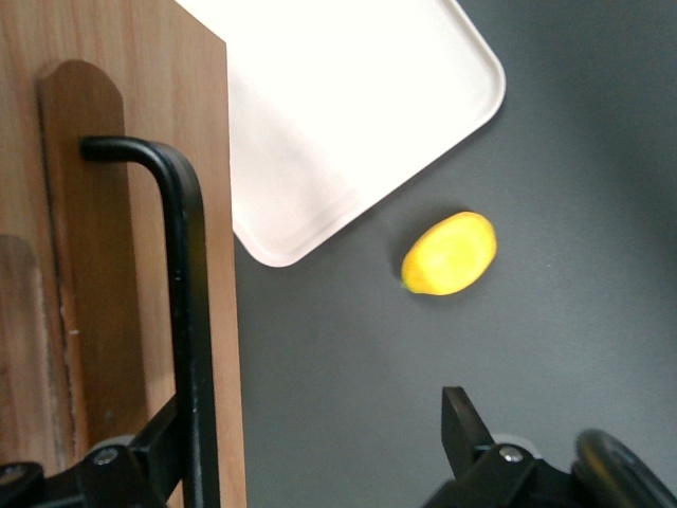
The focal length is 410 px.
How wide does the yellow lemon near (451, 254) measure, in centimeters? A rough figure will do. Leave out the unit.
6
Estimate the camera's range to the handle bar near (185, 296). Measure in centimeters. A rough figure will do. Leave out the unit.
12
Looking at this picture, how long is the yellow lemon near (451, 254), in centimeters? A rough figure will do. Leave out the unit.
9
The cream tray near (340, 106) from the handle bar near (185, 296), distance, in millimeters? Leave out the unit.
285
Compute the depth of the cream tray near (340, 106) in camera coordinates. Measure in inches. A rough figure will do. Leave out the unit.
14
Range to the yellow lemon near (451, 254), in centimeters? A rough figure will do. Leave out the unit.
33
